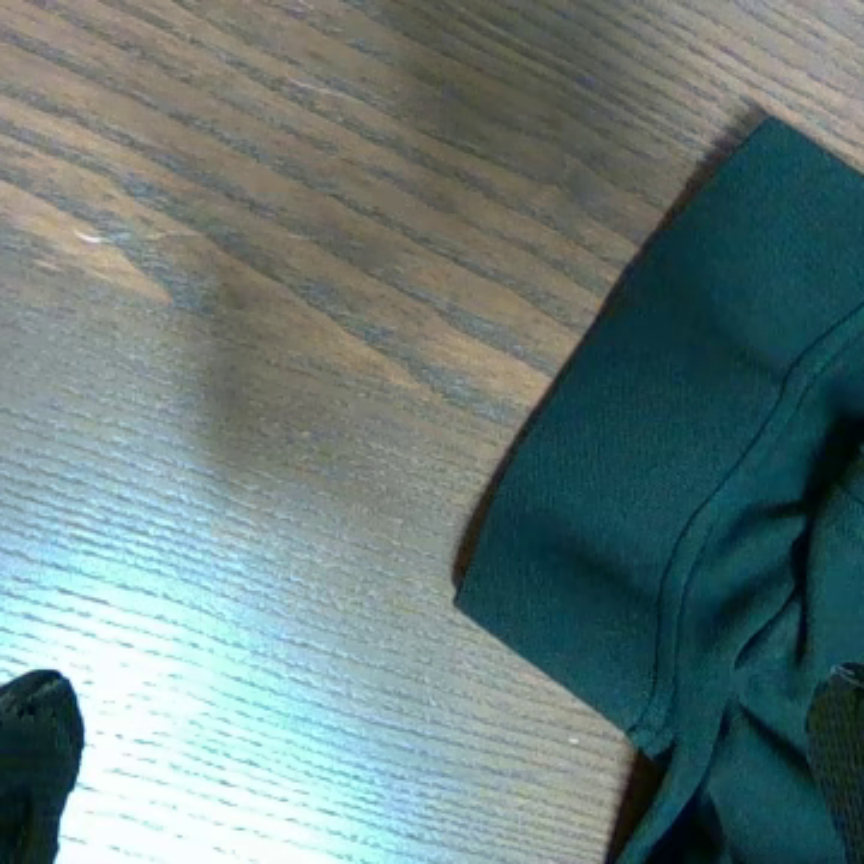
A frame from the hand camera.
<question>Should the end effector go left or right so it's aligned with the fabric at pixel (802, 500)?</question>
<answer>The fabric at pixel (802, 500)? right.</answer>
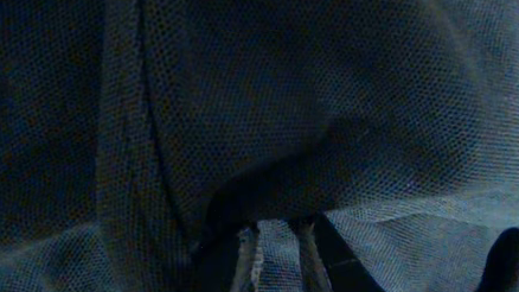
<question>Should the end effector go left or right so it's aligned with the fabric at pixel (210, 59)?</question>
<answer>The fabric at pixel (210, 59)? left.</answer>
